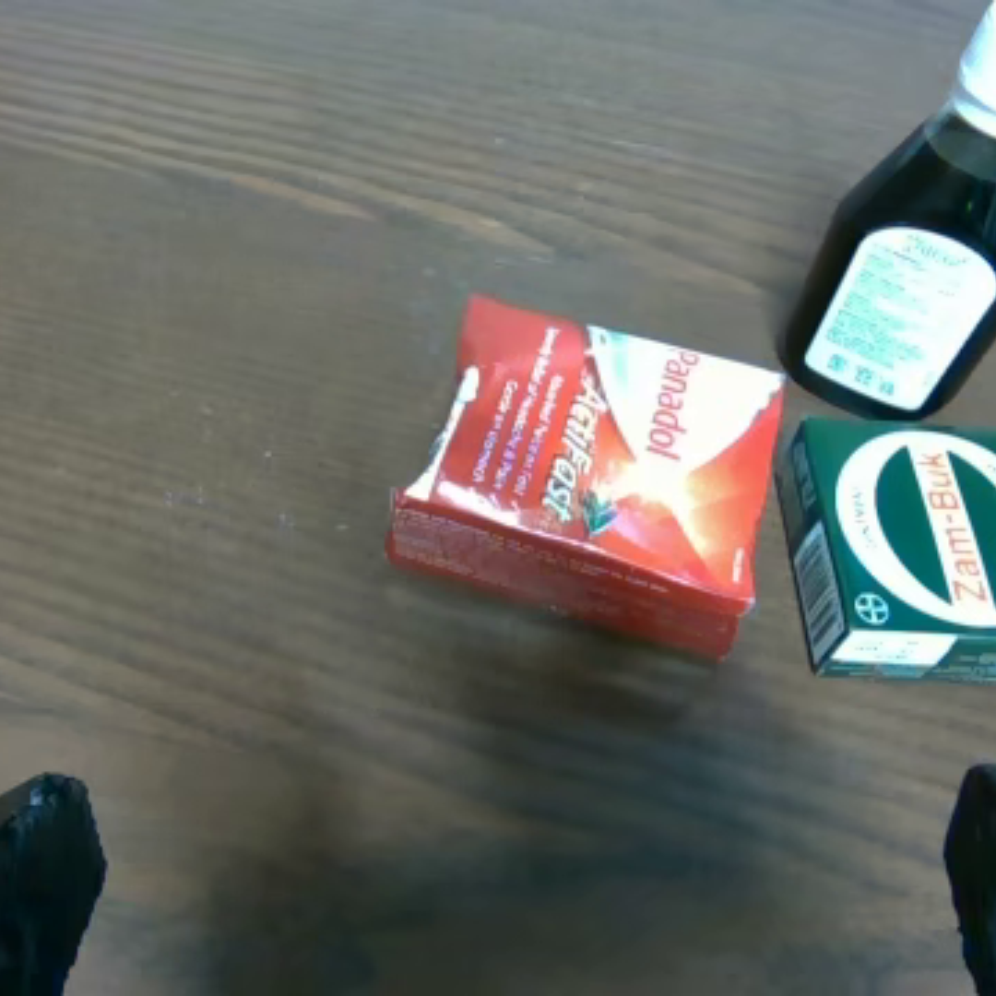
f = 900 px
After a left-right mirror of this image, would the green Zam-Buk box located at (947, 596) sit in the right or left half?
left

After turning this image 90 degrees to the right, is the green Zam-Buk box located at (947, 596) in the bottom or top half?
bottom

